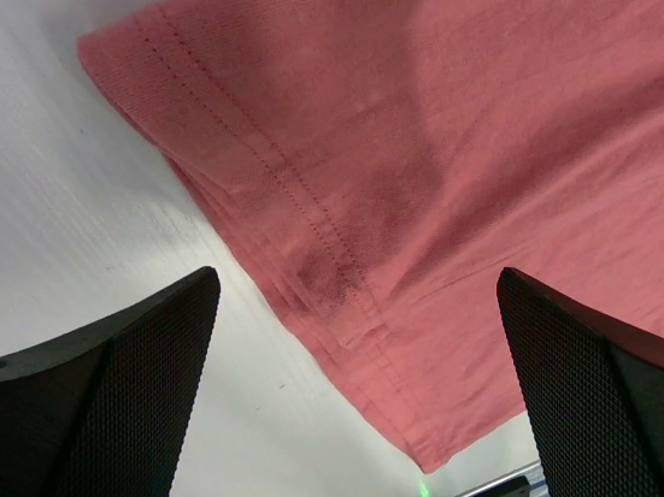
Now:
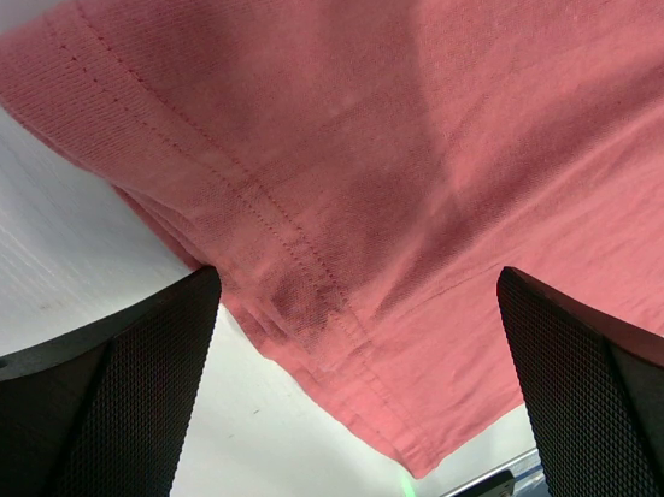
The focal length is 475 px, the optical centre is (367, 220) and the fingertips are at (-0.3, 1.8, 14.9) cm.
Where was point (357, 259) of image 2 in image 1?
[375, 241]
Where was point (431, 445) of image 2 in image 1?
[441, 440]
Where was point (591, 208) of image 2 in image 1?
[598, 210]
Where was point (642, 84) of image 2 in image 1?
[644, 94]
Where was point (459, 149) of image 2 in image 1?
[472, 146]
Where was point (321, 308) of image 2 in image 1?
[341, 284]
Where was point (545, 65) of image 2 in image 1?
[551, 73]
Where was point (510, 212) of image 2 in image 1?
[517, 207]
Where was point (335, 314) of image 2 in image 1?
[353, 290]
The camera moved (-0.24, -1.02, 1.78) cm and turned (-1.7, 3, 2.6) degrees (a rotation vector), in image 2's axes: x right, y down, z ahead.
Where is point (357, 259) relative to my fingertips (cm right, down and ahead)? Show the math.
In image 1: (375, 241)
Lens distortion: small
Without the rotation = (375, 241) rotated by (1.7, -3, -2.6) degrees = (351, 227)
Parallax in y = 227 - 259 = -32 px
Pixels from centre = 227 - 220 = 7 px
Depth = (focal length · move down - pixels from centre · move ahead) / parallax = (475 · (-1.02) - 7 · 1.78) / (-32) = (-484.5 - 12.46) / (-32) = -496.96 / (-32) = 15.5 cm
Right of the camera = (x - centre x) · depth / focal length = (357 - 367) · 15.5 / 475 = -0.3 cm
Down from the camera = (y - centre y) · depth / focal length = (259 - 220) · 15.5 / 475 = 1.3 cm
From the fingertips = (right, down, depth) - fingertips = (-0.3, 1.3, 15.5) - (-0.3, 1.8, 14.9) = (0.0, -0.5, 0.6) cm
Between the fingers? maybe
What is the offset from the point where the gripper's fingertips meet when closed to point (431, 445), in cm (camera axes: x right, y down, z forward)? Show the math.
In image 1: (441, 440)
Lens distortion: small
Without the rotation = (441, 440) rotated by (1.7, -3, -2.6) degrees = (424, 419)
Parallax in y = 419 - 445 = -26 px
Pixels from centre = 419 - 220 = 199 px
Depth = (focal length · move down - pixels from centre · move ahead) / parallax = (475 · (-1.02) - 199 · 1.78) / (-26) = (-484.5 - 354.22) / (-26) = -838.72 / (-26) = 32.3 cm
Right of the camera ≈ 4.4 cm
Down from the camera ≈ 15.4 cm
From the fingertips = (right, down, depth) - fingertips = (4.4, 15.4, 32.3) - (-0.3, 1.8, 14.9) = (4.7, 13.6, 17.4) cm
Between the fingers? no
